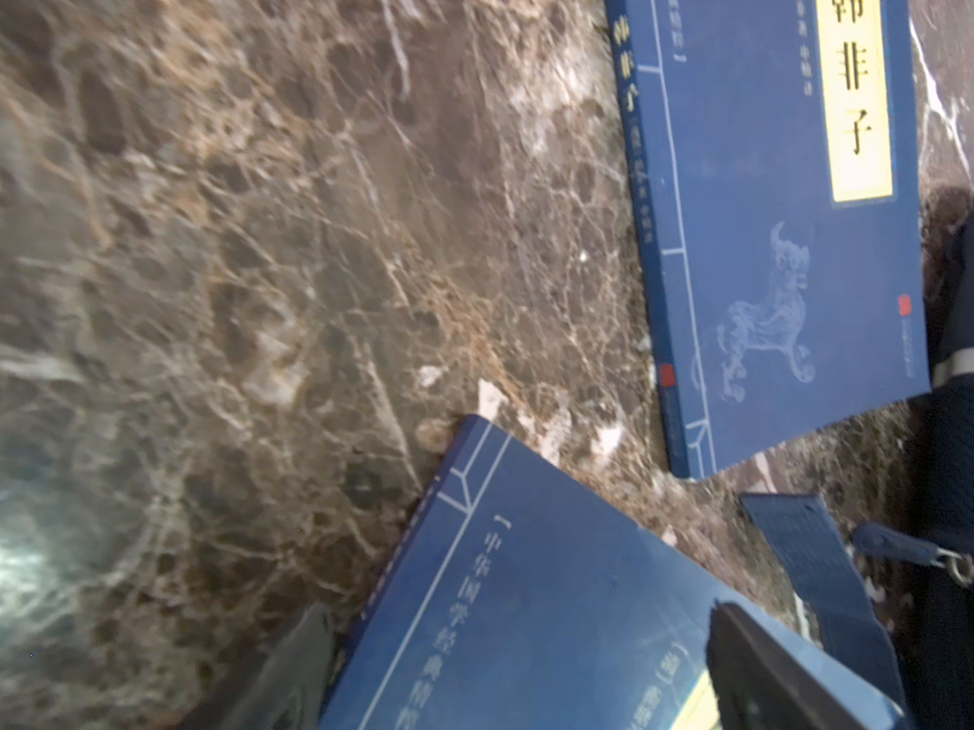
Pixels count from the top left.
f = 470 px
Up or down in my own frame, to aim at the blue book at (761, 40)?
up
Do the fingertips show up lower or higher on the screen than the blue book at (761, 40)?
lower
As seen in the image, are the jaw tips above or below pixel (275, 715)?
above
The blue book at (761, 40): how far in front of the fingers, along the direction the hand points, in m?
0.120
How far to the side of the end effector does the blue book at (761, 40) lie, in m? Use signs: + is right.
0.084
